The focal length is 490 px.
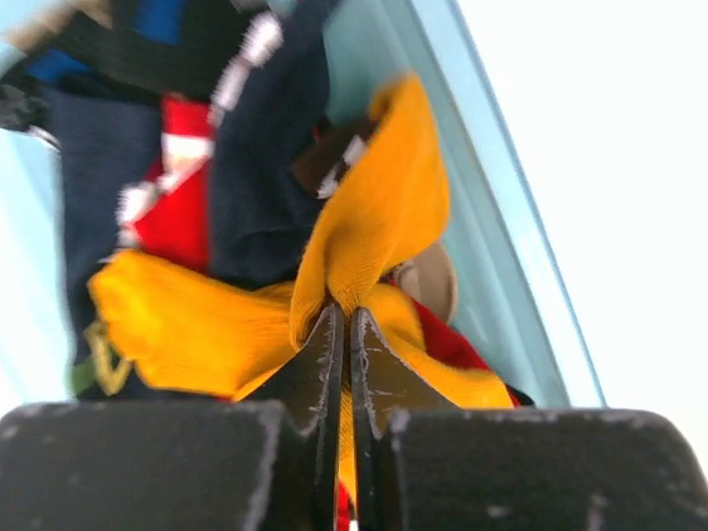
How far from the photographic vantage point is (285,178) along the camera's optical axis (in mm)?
201

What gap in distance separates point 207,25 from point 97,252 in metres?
0.112

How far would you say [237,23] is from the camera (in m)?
0.199

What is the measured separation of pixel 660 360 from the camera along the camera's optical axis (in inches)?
10.08

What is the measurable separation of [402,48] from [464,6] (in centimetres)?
3.3

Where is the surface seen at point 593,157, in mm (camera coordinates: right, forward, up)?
(115, 234, 52)

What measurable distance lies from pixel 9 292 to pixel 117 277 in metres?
0.166

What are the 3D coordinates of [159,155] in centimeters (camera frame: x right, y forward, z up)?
(-8.6, 21.6, 4.9)

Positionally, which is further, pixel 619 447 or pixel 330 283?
pixel 330 283

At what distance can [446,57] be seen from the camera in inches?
6.52

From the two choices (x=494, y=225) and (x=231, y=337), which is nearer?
(x=231, y=337)

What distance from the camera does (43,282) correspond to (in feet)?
1.014

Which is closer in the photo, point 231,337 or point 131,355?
point 231,337

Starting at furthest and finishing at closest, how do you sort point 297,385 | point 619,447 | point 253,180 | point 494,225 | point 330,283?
point 494,225, point 253,180, point 330,283, point 297,385, point 619,447

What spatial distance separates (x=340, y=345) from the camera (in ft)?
0.365

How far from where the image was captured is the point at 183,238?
0.671ft

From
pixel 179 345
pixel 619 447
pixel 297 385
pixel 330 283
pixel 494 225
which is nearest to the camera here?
pixel 619 447

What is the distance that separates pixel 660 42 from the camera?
215 millimetres

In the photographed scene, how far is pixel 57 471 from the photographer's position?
3.2cm

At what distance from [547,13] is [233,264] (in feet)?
0.587

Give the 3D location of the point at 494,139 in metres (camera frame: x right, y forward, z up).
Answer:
(0.048, 0.169, 0.044)

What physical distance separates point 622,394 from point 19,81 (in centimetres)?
33.9

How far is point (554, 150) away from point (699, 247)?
85 mm
